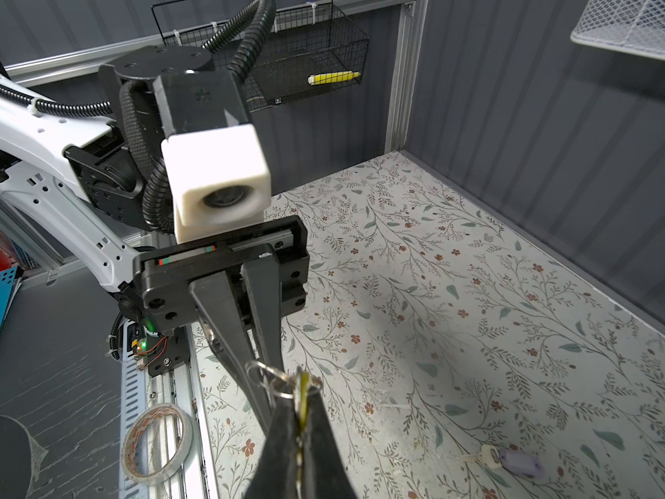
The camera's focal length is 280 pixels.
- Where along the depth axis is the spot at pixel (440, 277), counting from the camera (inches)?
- ~23.2in
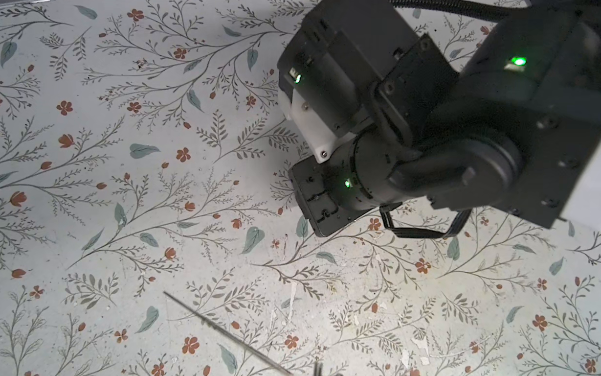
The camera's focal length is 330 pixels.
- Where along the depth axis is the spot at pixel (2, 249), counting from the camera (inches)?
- ~13.3in
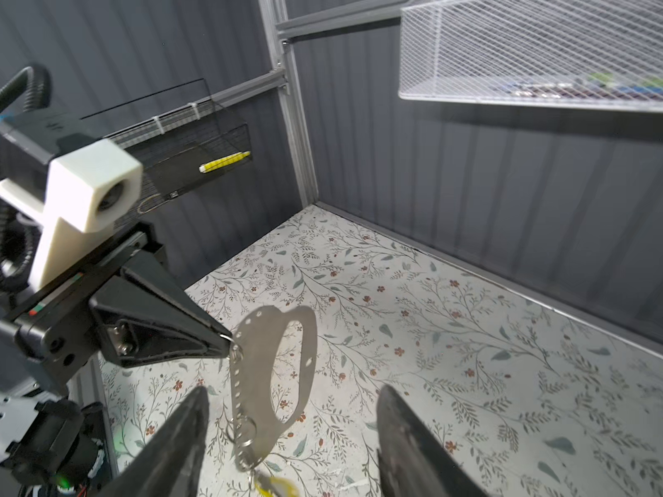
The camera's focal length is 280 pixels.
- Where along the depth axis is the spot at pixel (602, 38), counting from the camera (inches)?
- ~12.0in
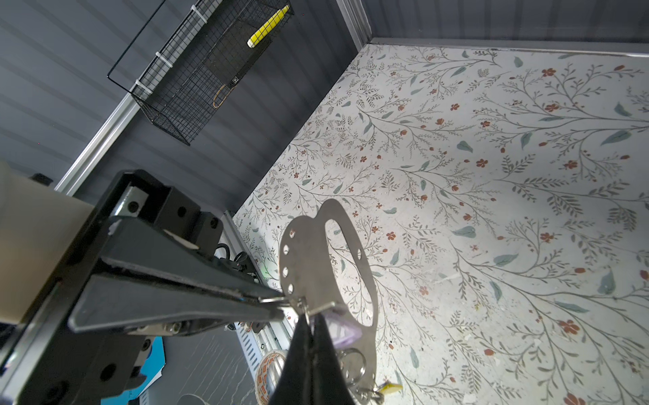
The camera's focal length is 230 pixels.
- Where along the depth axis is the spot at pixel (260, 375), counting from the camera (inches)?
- ~17.8in
